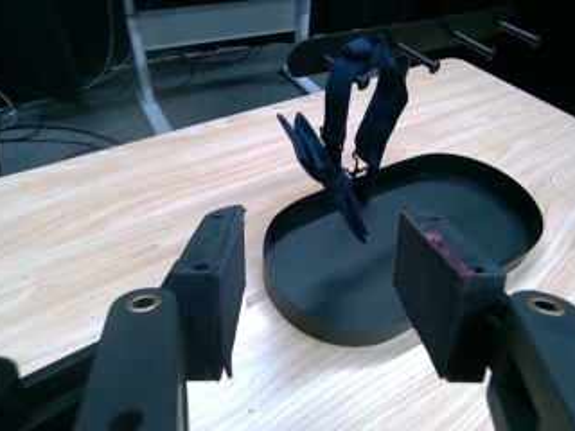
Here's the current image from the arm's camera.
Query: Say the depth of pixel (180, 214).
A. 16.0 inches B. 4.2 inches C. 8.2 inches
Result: A. 16.0 inches
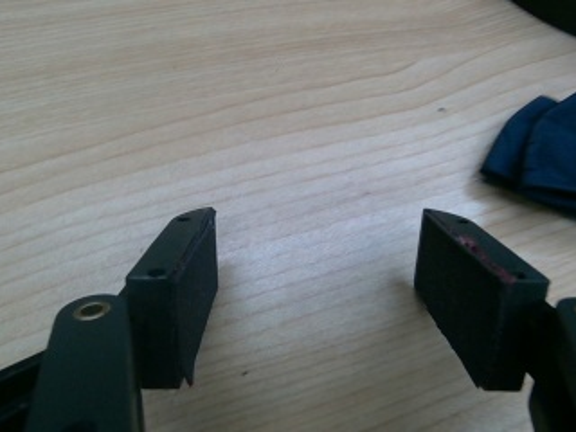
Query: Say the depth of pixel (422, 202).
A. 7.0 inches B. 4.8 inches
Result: B. 4.8 inches
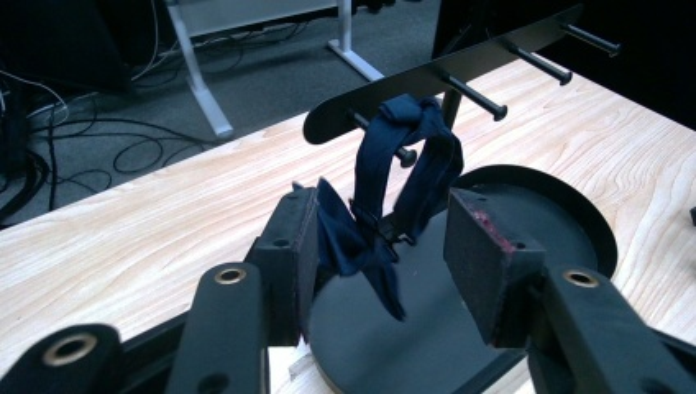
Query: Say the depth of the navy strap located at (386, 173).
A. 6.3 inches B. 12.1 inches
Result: A. 6.3 inches
